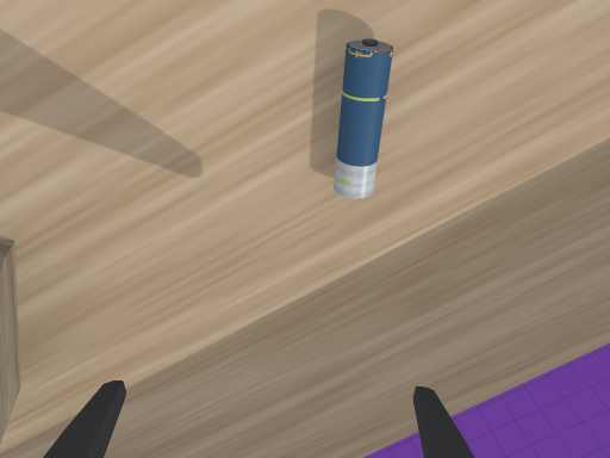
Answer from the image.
**From the camera's viewpoint, is point (406, 246) closer in than the battery seen at (361, 116)?**
No

**I need to know: is point (468, 191) nearer the camera than point (329, 24) is?**
No

**Which is closer to the camera if you compare point (367, 82) and point (287, 192)?**
Point (367, 82)

**the camera and point (324, 80) more than 4.5 inches apart?**
Yes

